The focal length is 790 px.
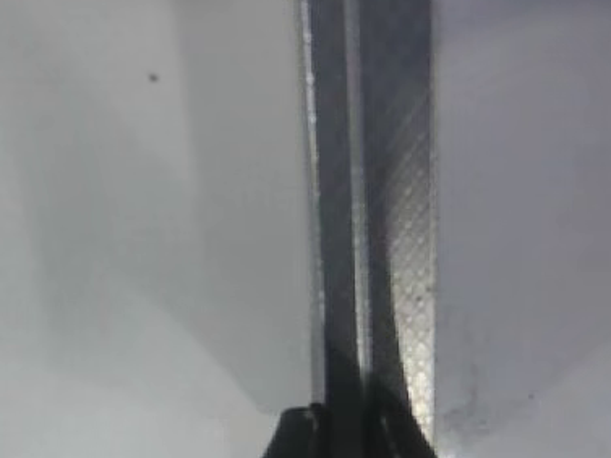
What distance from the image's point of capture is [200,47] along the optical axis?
4.99 inches

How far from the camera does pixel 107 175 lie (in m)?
0.135

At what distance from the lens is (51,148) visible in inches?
5.27

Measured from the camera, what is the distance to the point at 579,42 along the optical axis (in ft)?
0.399

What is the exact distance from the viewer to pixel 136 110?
0.131 metres

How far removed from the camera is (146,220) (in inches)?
5.39

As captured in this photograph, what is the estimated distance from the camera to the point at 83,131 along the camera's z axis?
0.133 metres

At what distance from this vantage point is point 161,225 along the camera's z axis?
0.450 ft

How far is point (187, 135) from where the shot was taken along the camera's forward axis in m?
0.132
